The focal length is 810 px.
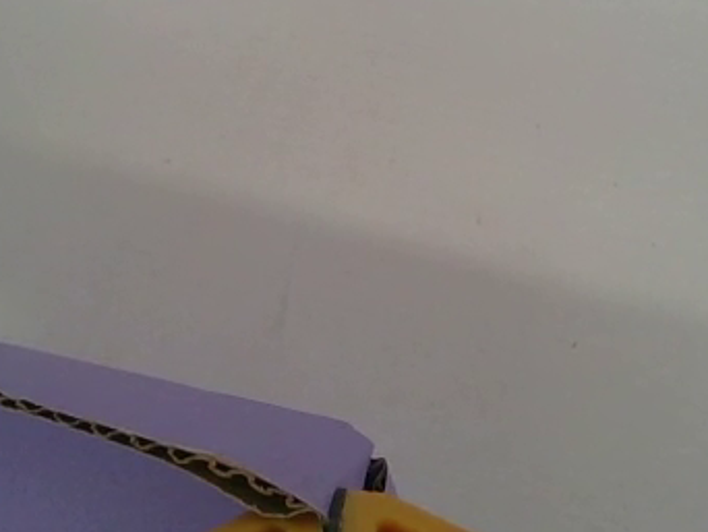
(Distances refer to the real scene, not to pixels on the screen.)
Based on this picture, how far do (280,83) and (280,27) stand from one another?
25mm

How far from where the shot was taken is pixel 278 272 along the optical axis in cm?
24.3

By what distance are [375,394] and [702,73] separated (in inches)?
5.88

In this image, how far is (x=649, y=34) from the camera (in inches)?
10.62

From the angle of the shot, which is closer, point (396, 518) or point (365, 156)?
point (396, 518)

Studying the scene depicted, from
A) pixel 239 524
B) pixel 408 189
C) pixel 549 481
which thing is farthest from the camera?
pixel 408 189

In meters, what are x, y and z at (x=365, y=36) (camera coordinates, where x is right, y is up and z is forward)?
(0.004, 0.081, 0.281)

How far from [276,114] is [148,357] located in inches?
3.58

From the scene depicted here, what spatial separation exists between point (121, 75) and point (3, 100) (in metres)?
0.043

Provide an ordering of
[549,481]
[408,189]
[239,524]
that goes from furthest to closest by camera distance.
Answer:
[408,189] → [549,481] → [239,524]

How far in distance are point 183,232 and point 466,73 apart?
10.7 centimetres

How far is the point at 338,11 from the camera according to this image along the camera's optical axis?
11.30 inches

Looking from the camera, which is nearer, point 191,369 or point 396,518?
point 396,518

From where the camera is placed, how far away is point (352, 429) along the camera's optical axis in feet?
0.715

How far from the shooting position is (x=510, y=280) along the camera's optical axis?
0.771 feet

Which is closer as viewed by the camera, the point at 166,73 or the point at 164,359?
the point at 164,359

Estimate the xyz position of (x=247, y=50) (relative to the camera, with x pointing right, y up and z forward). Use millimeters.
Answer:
(-38, 76, 283)

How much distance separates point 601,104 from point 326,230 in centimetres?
9.8

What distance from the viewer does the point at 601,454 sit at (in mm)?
211

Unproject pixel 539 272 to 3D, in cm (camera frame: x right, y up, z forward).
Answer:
(5.3, -0.2, 23.5)

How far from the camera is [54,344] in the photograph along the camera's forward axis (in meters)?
0.238

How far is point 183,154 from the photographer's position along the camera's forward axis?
26.6cm

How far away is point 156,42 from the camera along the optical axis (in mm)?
288
